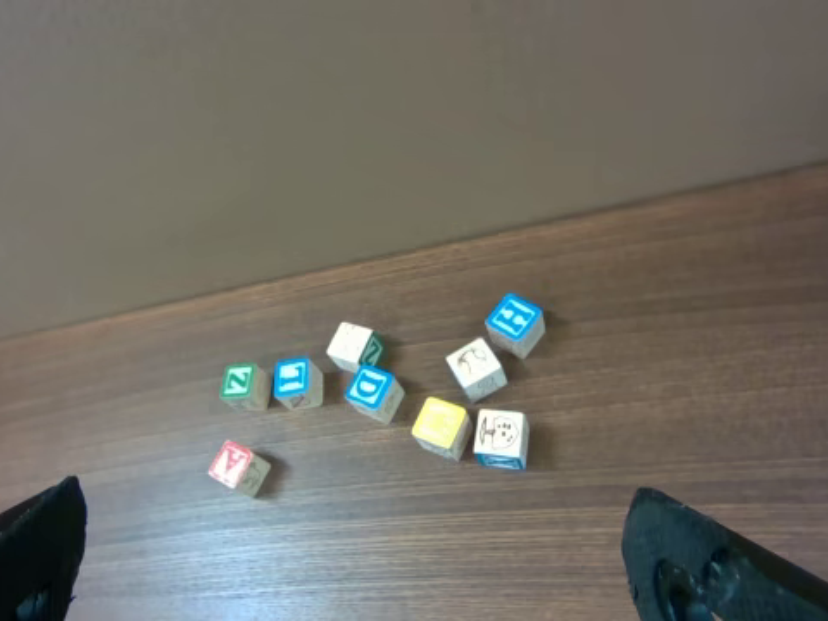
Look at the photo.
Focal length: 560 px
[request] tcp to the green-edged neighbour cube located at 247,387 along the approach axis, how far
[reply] 32.2 centimeters.
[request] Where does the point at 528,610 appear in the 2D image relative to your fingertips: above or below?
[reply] Below.
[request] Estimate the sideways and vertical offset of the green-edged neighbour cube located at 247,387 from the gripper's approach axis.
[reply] Left: 9.1 centimeters, down: 18.0 centimeters.
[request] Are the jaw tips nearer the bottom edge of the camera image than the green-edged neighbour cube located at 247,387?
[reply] Yes.
